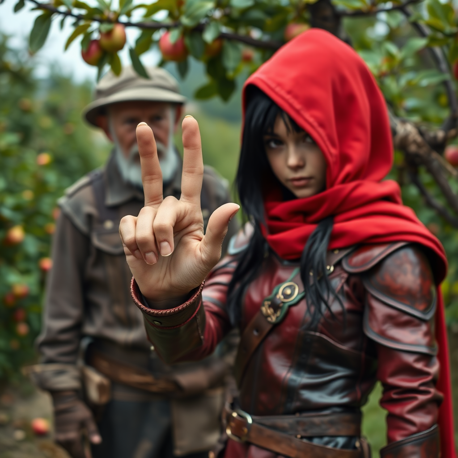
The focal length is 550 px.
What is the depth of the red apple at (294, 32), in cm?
216.2
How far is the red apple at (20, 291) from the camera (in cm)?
375.2
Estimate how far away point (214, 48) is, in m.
2.150
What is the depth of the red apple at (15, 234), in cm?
368.8
